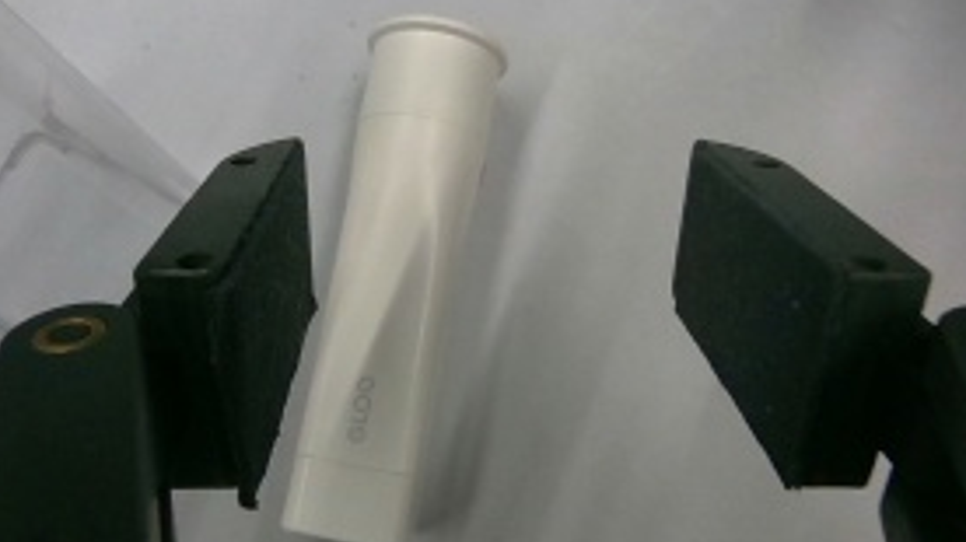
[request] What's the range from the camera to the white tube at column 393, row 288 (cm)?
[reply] Around 12.6cm.
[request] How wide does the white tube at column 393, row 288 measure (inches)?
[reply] Around 0.7in across.
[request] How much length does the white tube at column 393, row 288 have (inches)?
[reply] It's 3.5in long.
